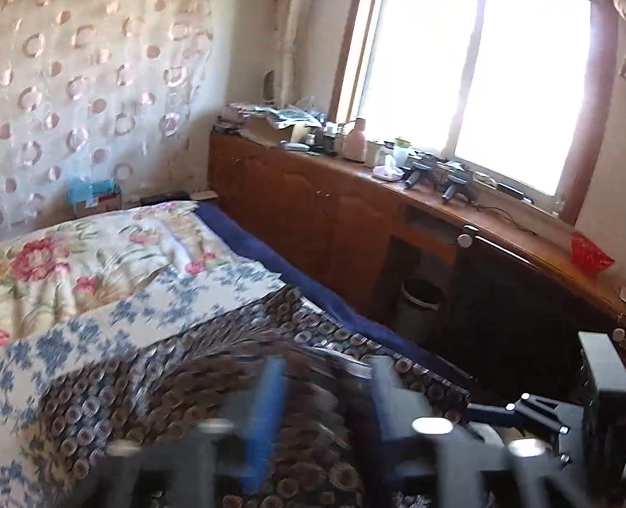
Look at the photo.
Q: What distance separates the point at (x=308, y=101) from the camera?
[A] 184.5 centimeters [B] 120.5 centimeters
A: A
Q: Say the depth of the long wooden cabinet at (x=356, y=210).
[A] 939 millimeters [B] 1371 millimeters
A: B
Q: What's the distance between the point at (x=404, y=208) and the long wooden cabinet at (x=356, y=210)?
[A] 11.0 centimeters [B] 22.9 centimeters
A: B
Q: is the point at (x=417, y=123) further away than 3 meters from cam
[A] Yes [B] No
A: B
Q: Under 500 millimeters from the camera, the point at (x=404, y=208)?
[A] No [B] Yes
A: A
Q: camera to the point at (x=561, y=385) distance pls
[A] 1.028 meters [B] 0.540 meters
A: B
